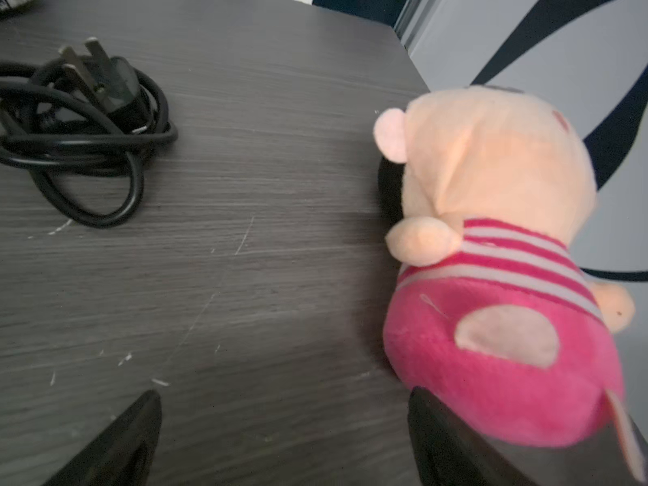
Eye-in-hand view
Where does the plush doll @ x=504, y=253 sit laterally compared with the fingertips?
right: 8.9 centimeters
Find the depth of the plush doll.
approximately 11.4 centimeters
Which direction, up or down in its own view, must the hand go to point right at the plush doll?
up
